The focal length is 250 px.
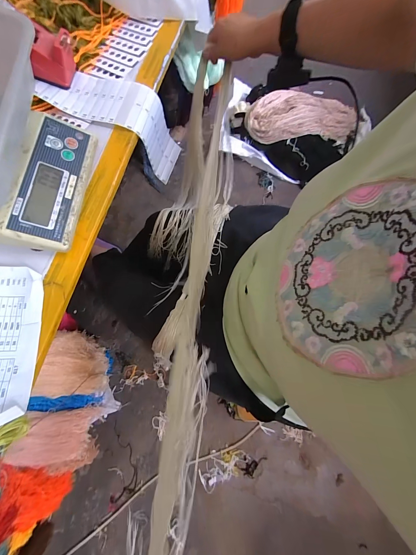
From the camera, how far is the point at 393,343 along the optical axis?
0.564ft

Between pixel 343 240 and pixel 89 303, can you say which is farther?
pixel 89 303

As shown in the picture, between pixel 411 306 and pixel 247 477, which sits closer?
pixel 411 306

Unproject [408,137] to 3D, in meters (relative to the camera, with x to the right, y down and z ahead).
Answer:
(0.155, -0.112, 0.211)

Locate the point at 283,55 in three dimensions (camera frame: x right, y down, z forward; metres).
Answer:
(0.116, -0.356, 0.400)

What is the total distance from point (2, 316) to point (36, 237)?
0.113 meters

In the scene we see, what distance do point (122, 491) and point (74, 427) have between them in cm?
46.6

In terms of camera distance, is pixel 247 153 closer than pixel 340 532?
No

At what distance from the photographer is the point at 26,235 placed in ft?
0.994

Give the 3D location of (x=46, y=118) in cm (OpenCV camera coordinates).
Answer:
(-24.3, -23.9, 34.1)

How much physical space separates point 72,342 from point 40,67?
0.515 meters

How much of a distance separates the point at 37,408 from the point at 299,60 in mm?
763

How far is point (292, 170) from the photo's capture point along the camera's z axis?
46.96 inches

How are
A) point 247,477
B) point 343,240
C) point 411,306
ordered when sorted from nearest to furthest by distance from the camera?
point 411,306, point 343,240, point 247,477

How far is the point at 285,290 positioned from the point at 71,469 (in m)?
0.612

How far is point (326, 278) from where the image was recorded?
8.69 inches

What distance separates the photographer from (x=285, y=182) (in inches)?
46.98

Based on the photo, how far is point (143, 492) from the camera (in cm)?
79.3

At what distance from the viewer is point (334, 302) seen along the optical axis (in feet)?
0.695

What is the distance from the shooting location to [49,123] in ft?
1.124

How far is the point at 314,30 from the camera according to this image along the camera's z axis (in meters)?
0.372

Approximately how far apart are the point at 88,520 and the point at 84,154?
3.287ft

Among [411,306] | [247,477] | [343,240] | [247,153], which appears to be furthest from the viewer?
[247,153]
